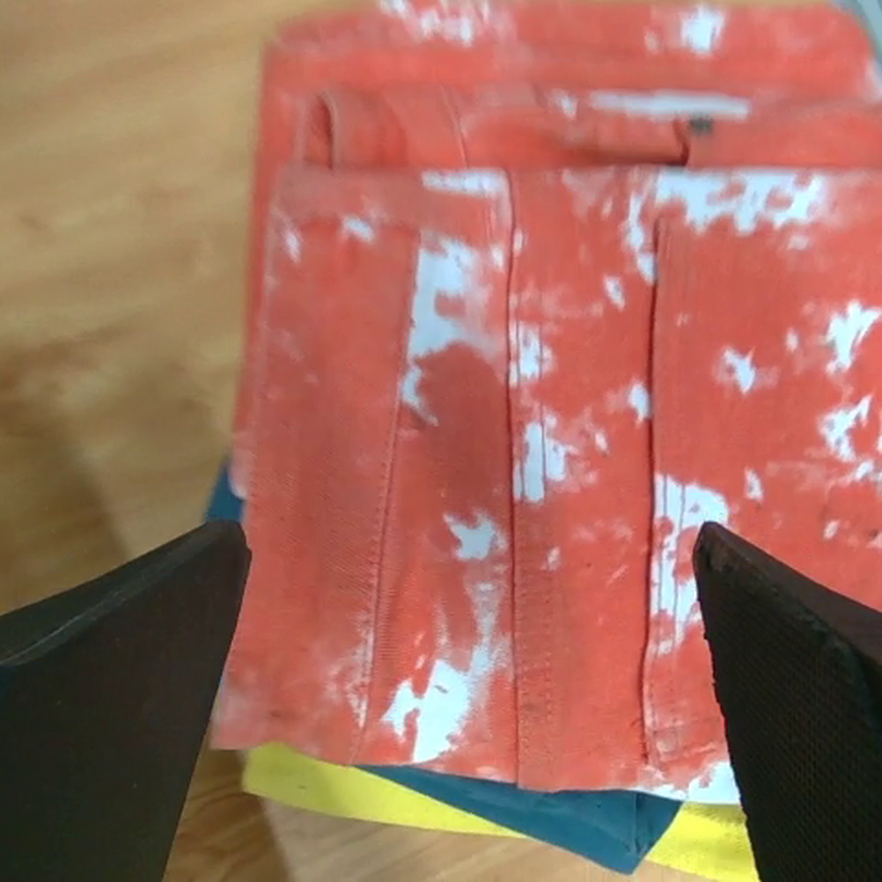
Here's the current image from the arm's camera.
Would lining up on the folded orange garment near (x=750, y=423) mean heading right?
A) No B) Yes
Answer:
B
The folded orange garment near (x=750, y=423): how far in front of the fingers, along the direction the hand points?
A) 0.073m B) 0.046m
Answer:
A
